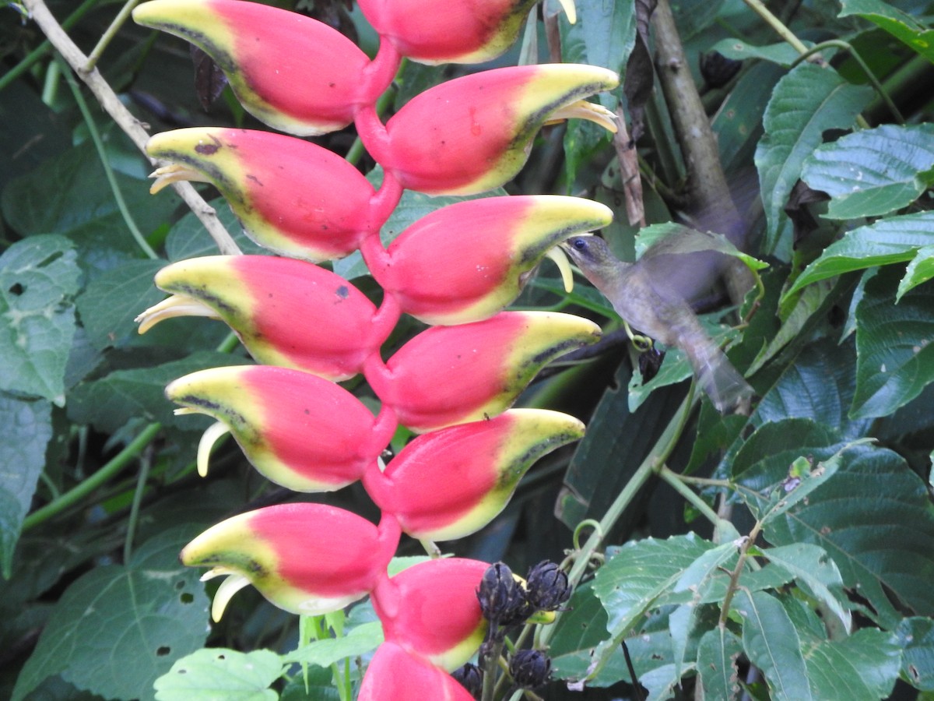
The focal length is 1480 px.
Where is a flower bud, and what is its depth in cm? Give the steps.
Position in the image: (481, 125)
Endpoints: (377, 159), (617, 79)
Size in the image = sqrt((617 - 377)^2 + (159 - 79)^2) = 253 px
Real size: about 7.8 cm
Depth = focal length * real size / size in the image = 1480 * 7.8 / 253 = 45.6 cm
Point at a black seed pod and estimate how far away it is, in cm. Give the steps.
Position in the image: (501, 597)
Endpoints: (489, 565), (514, 625)
Size in the image = sqrt((514 - 489)^2 + (625 - 565)^2) = 65 px
Real size: about 1.9 cm
Depth = focal length * real size / size in the image = 1480 * 1.9 / 65 = 43.3 cm
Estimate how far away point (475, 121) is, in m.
0.449
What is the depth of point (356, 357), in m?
0.451
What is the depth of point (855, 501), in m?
0.630
